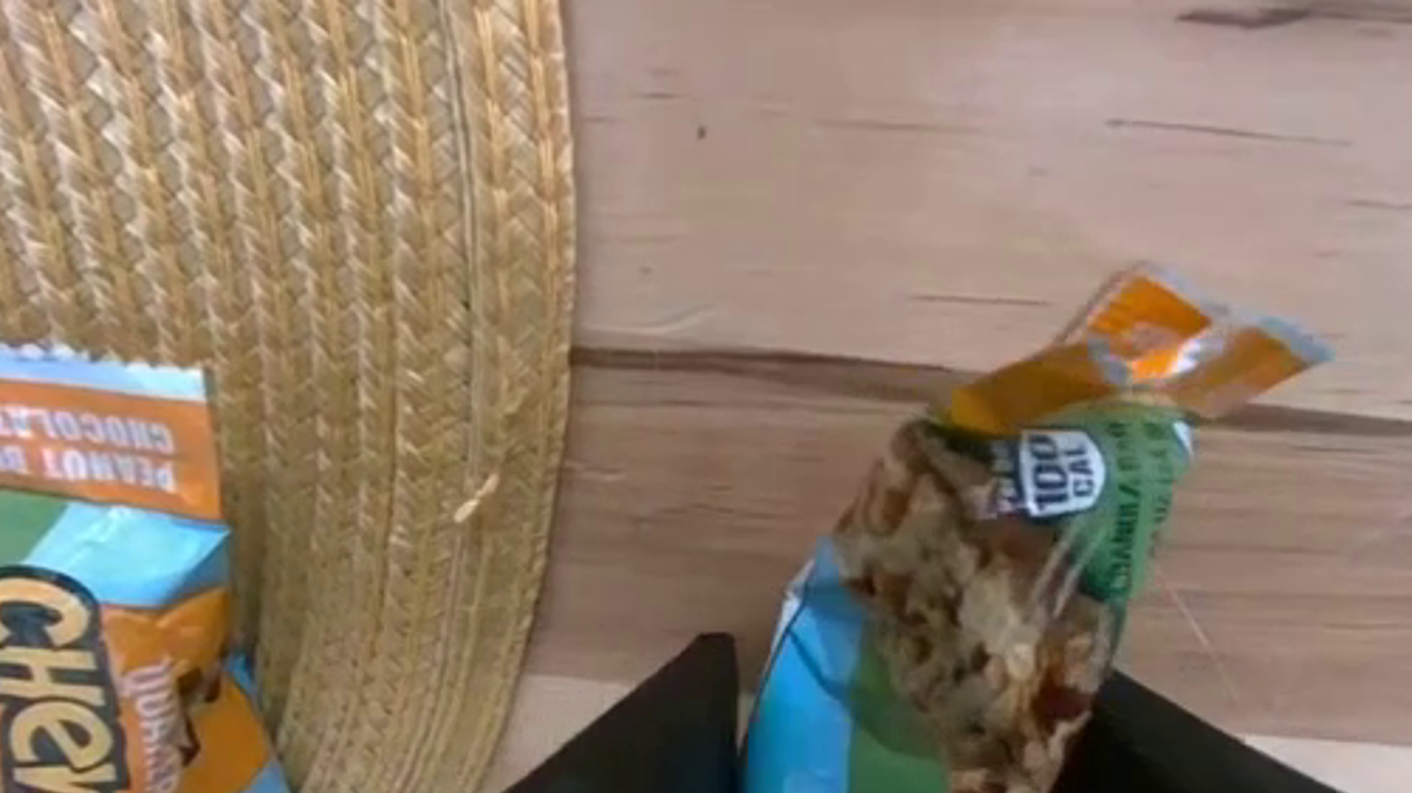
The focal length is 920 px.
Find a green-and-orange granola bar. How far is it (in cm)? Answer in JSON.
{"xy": [975, 681], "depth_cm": 7.4}
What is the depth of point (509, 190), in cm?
7.6
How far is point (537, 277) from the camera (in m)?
0.080
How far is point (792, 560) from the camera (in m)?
0.096
